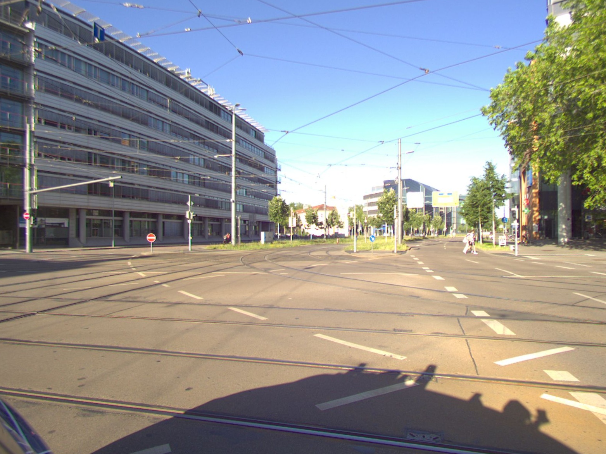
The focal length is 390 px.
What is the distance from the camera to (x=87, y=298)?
34.4 ft

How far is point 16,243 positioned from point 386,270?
129 ft

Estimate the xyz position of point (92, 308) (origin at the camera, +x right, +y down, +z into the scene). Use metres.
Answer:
(-4.81, 1.81, 9.07)

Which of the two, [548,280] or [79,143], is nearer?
[548,280]

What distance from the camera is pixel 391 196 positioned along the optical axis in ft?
147

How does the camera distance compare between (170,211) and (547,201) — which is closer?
(547,201)

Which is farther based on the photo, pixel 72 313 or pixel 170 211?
pixel 170 211

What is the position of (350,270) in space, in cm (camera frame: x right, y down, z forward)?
(231, 205, 1866)

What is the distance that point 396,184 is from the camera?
35.0 m

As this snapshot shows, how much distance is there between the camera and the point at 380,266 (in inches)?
810

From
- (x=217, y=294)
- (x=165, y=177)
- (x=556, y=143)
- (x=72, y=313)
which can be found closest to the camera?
(x=72, y=313)

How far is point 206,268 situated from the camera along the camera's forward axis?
20.5 metres

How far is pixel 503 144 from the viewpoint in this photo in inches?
1180

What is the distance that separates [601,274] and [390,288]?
1105 cm

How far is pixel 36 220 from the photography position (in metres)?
41.8

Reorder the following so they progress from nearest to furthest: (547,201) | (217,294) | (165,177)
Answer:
(217,294) < (547,201) < (165,177)

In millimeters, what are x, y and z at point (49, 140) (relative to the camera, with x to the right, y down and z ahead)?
(-25863, -8598, 40737)

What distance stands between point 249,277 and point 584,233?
153 ft

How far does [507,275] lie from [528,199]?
41.3 metres

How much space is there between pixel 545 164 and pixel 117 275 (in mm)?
28132

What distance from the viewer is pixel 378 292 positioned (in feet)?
36.2

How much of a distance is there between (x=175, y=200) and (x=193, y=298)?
50644 millimetres

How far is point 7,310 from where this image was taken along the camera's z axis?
28.5 feet
